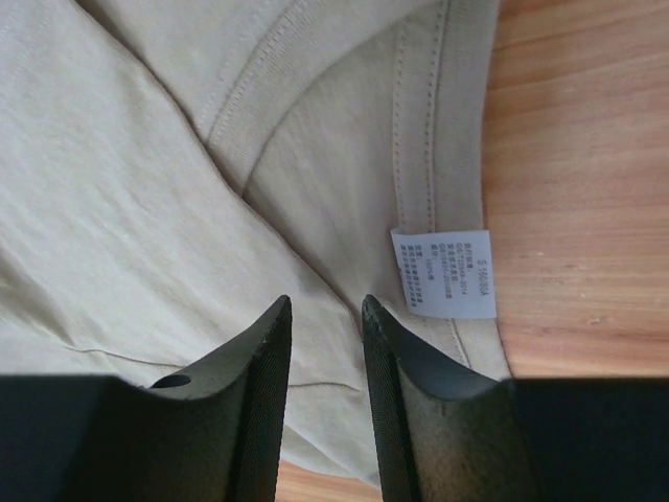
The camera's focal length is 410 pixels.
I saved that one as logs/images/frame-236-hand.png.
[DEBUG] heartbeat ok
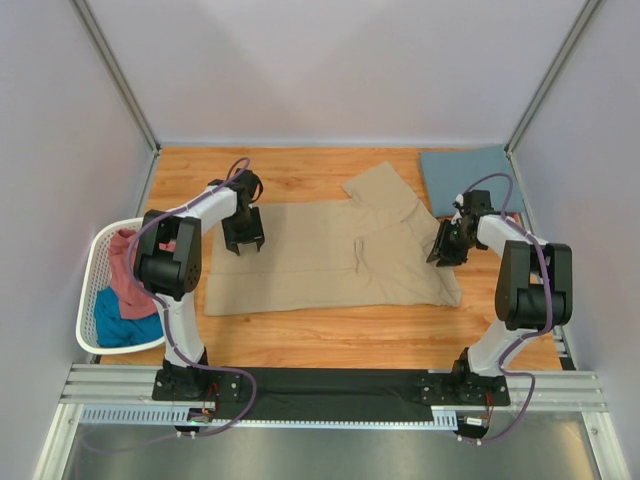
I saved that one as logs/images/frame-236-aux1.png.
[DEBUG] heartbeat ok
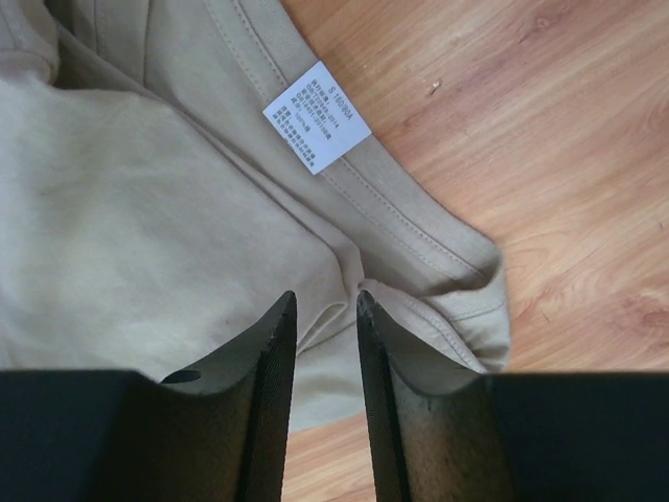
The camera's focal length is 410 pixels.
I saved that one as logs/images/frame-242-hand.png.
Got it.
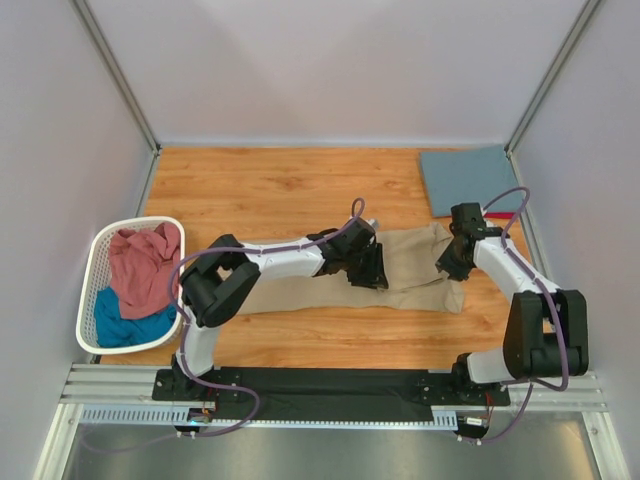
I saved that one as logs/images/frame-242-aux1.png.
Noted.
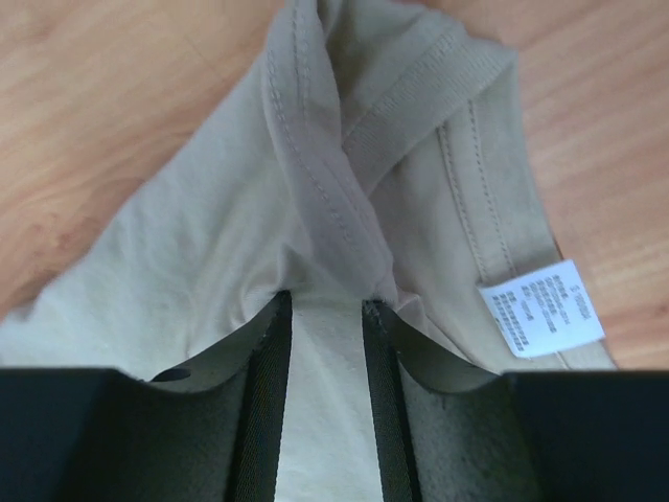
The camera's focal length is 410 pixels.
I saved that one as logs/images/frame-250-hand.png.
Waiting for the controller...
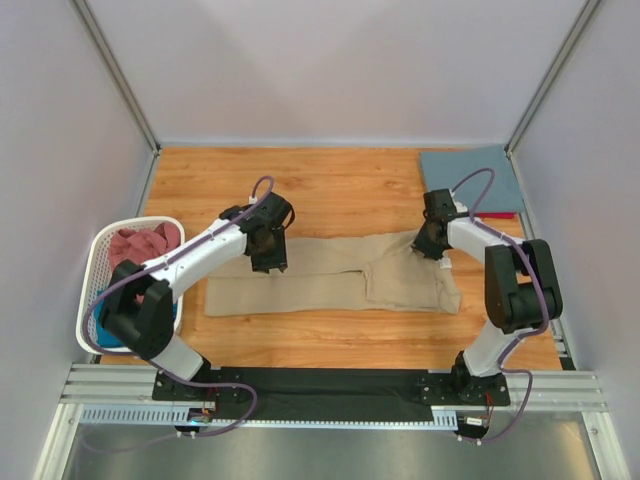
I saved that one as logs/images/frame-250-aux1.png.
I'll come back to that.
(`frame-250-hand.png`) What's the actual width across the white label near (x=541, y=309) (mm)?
about 29 millimeters
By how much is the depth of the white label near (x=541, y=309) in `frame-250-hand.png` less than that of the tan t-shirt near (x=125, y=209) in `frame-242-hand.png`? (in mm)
45 millimeters
